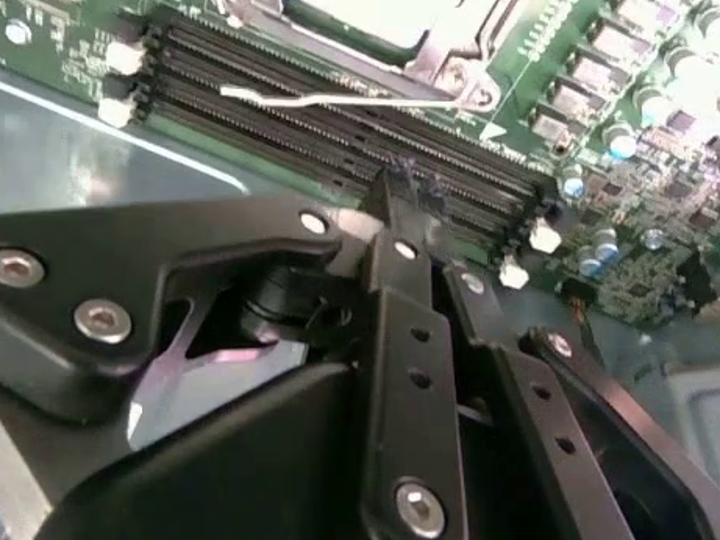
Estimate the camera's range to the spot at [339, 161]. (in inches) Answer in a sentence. Seen from the camera, the spot at [339, 161] lies at a depth of 8.5in.
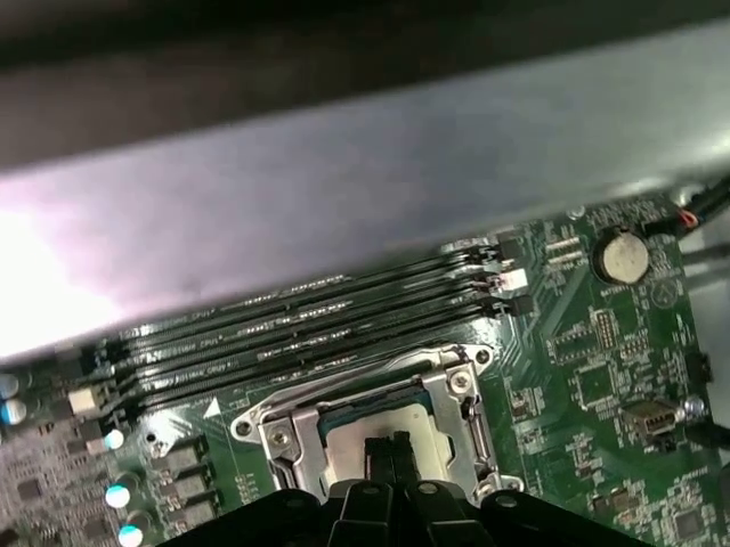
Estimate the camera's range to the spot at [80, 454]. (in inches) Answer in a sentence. Seen from the camera, the spot at [80, 454] lies at a depth of 6.2in.
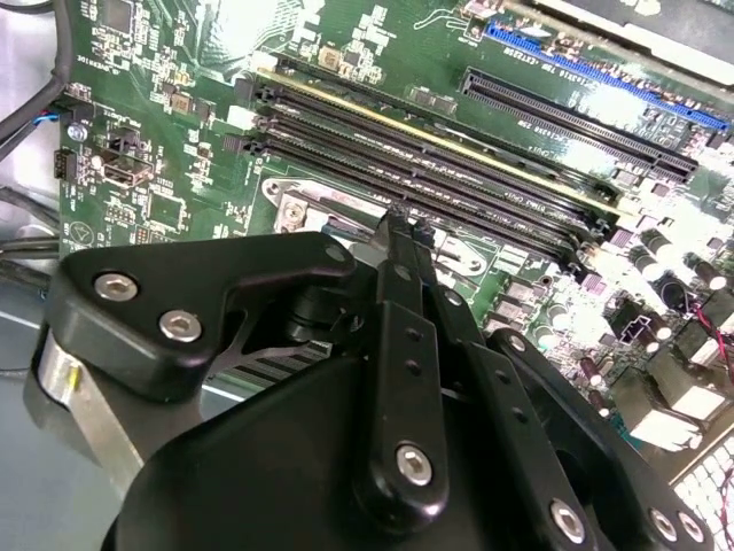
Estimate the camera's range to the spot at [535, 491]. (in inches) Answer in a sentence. Seen from the camera, the spot at [535, 491] lies at a depth of 2.6in.
